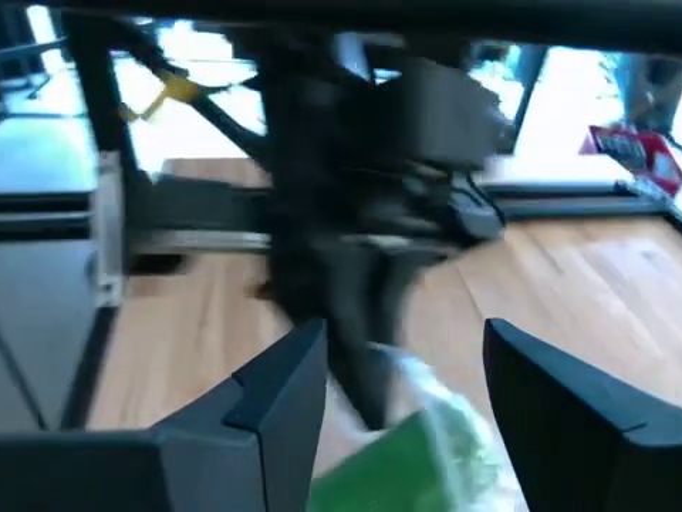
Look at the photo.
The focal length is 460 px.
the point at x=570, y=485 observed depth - 67 mm
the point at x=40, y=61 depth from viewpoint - 2593 mm
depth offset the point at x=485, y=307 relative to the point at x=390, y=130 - 324 mm
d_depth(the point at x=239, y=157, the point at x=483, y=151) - 535 mm
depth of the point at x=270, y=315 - 456 mm
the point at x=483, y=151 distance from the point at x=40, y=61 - 3136 mm
